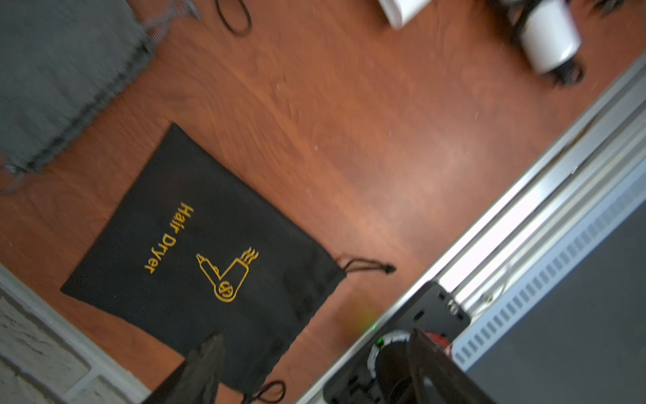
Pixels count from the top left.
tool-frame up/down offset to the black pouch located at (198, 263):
0.084 m down
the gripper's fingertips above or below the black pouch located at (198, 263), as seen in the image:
below
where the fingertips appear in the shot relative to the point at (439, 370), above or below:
above
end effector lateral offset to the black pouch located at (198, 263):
0.139 m to the left
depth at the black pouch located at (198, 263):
0.264 m
